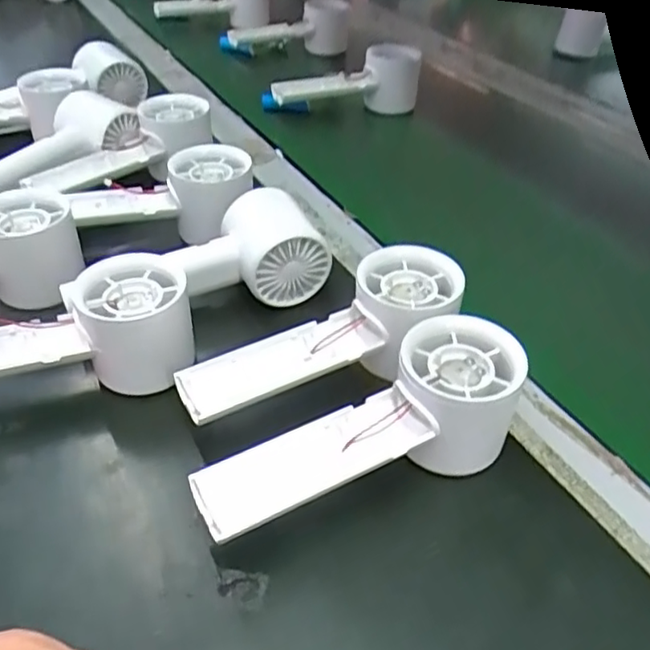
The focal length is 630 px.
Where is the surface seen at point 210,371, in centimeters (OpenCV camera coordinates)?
(-5.8, 2.4, 32.1)

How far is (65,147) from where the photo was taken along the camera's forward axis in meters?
0.49

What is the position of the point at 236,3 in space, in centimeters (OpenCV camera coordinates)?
(-12.0, -43.3, 84.8)

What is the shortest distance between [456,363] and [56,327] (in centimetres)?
20.7

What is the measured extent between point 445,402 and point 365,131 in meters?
0.49

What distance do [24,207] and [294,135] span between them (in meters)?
0.35

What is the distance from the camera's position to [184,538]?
27.7cm

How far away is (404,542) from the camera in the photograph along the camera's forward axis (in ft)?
0.90

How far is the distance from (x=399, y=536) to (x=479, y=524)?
0.04m

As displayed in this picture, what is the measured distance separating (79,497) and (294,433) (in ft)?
0.35

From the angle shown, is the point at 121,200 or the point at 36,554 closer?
the point at 36,554

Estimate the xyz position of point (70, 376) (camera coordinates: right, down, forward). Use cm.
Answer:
(-14.9, 3.0, 36.7)

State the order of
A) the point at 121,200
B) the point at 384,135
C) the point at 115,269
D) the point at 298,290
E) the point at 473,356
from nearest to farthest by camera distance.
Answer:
the point at 473,356 < the point at 115,269 < the point at 298,290 < the point at 121,200 < the point at 384,135

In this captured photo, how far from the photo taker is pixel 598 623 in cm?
24.8

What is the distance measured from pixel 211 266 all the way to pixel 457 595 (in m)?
0.23

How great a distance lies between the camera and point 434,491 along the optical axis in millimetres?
297

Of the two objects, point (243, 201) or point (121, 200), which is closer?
point (243, 201)

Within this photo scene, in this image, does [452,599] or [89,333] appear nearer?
[452,599]

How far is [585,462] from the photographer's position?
1.039 ft

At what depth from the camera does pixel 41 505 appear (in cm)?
28.7

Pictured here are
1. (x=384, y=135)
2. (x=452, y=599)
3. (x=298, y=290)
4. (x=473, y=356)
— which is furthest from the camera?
(x=384, y=135)

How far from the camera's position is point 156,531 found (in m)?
0.28

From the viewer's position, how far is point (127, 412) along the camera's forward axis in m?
0.33
